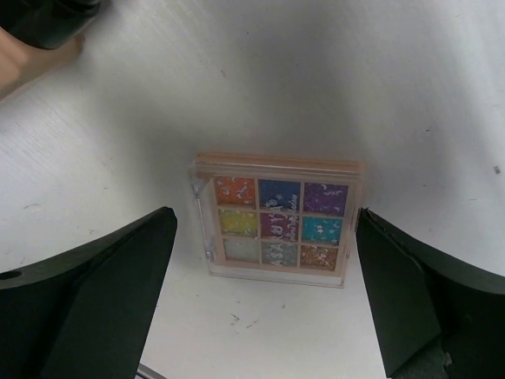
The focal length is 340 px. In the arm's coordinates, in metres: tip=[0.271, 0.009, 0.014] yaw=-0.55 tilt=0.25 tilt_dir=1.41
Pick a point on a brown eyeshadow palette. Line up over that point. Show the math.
Brown eyeshadow palette: at (279, 216)
Going straight down, the gripper lands at: (265, 206)
Error right in the picture ≈ 0.007 m
Error up in the picture ≈ -0.005 m
Picture right, in the arm's axes = (cos(yaw), sin(yaw)) = (cos(-0.55), sin(-0.55)) = (0.853, -0.523)
Picture up, in the arm's axes = (-sin(yaw), cos(yaw)) = (0.523, 0.853)
Move = error right * picture right + error up * picture up = 0.007 * (0.853, -0.523) + (-0.005) * (0.523, 0.853) = (0.003, -0.008) m
Target = tip + move = (0.271, 0.009) + (0.003, -0.008) = (0.274, 0.001) m
Distance to move = sqrt(0.003^2 + (-0.008)^2) = 0.009 m
Lined up before moving (within 0.02 m)? 0.009 < 0.02, so yes
